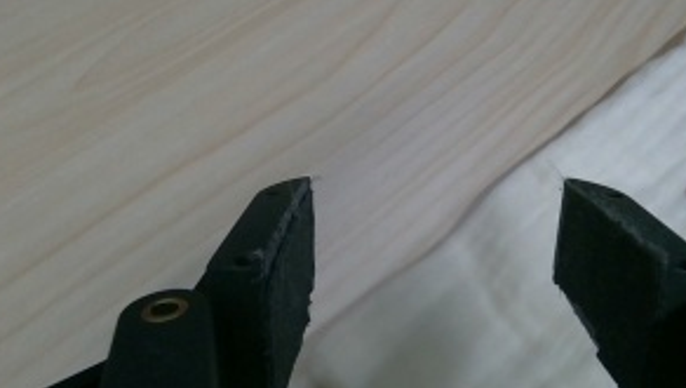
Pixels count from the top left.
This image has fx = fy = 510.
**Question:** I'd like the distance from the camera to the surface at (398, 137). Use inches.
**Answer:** Around 7 in.

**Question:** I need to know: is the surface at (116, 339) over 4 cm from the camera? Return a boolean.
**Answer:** True

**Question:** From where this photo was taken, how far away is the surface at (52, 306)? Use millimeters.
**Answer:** I'd say 144 mm.

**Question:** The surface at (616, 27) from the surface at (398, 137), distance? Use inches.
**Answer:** About 4 in apart.

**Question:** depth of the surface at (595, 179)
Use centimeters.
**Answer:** Around 16 cm.

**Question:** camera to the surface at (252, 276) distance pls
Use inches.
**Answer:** I'd say 3 in.

